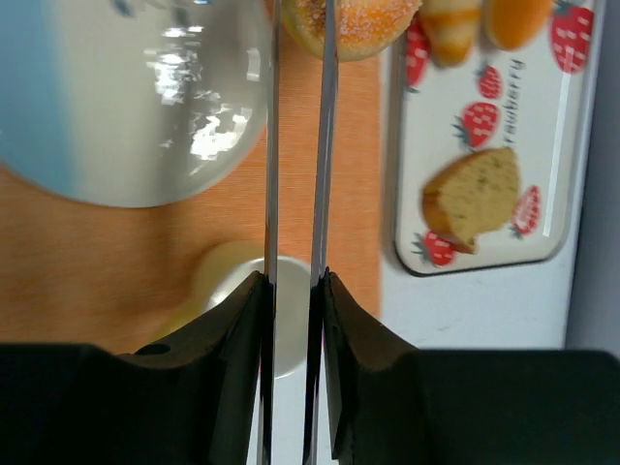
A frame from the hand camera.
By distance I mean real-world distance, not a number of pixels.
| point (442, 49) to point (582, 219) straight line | 34.6 cm. |
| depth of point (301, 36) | 20.3 cm. |
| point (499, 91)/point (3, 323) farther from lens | Point (499, 91). |
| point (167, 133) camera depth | 27.2 cm. |
